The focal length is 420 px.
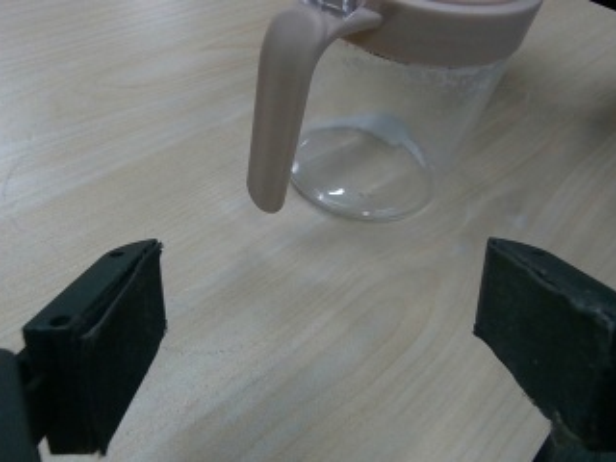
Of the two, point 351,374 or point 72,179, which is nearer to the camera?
point 351,374

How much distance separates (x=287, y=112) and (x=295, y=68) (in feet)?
0.045

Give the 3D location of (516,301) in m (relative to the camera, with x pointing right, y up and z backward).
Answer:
(0.042, -0.014, -0.086)

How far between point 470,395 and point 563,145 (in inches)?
7.11

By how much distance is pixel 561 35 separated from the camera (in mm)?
348

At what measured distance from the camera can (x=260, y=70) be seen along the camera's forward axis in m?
0.122

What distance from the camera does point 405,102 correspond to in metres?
0.144

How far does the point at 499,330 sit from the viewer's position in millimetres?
92

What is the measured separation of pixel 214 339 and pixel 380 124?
9.7cm

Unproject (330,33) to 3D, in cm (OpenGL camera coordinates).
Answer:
(0.6, 5.3, -11.3)

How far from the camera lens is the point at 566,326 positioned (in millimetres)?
73

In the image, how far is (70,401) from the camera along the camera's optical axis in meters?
0.063

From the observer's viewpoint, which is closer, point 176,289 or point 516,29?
point 516,29

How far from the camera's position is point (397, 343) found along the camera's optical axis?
155 mm

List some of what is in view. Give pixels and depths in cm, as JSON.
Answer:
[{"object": "jug", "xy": [382, 145], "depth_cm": 16.0}]

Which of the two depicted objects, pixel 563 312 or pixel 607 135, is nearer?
pixel 563 312

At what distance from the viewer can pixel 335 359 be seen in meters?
0.147

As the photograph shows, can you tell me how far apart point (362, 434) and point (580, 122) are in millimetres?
250
